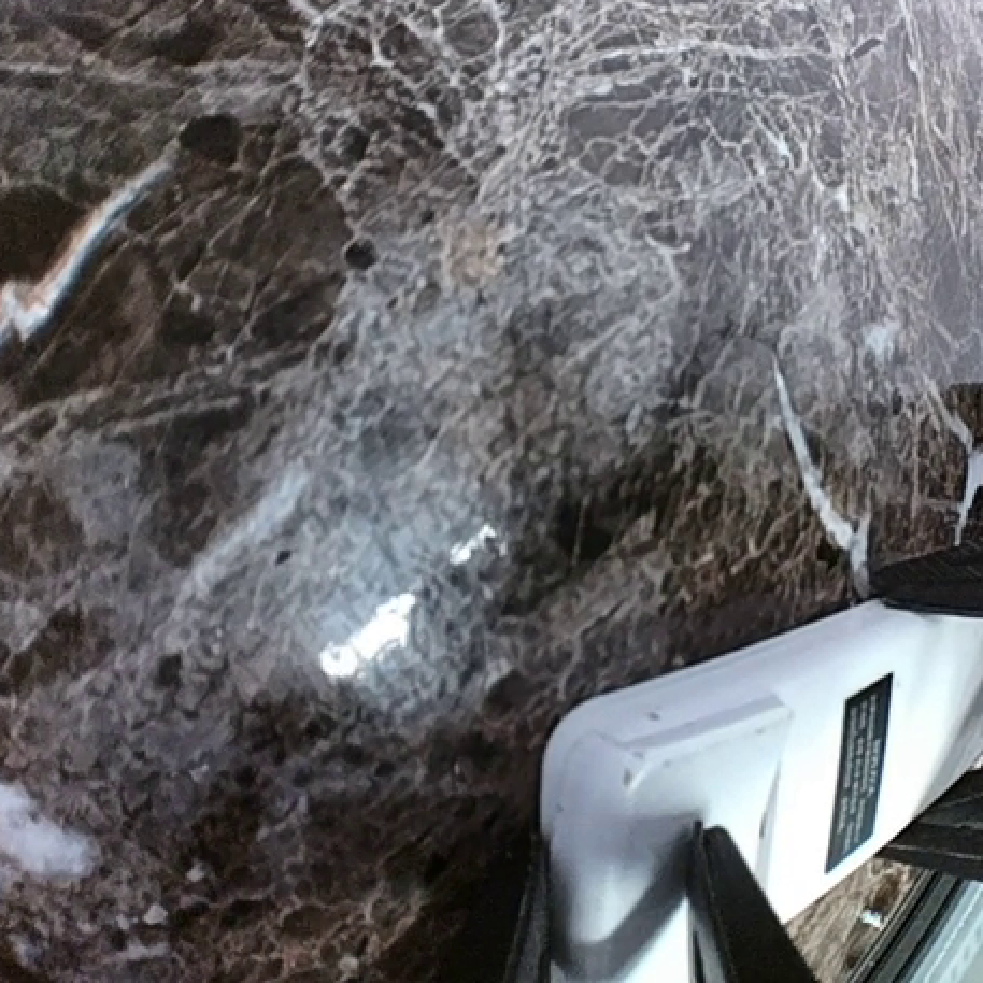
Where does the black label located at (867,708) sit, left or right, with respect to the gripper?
Right
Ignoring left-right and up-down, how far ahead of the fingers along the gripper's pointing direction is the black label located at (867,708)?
Approximately 31 millimeters
